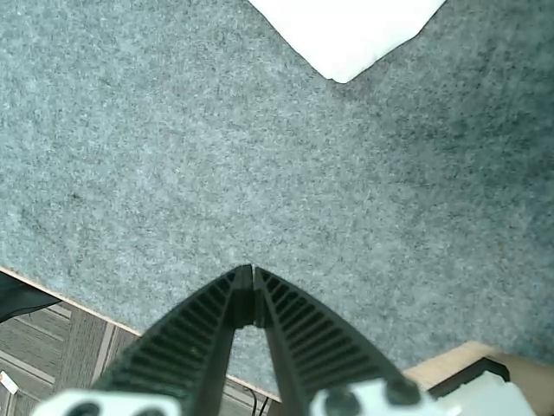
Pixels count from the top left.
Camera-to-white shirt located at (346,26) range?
8.2 in
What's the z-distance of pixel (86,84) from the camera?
10.0 in
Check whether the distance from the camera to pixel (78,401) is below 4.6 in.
yes
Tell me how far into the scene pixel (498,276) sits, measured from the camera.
8.6 in
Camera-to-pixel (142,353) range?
3.5 in
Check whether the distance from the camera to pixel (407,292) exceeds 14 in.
no
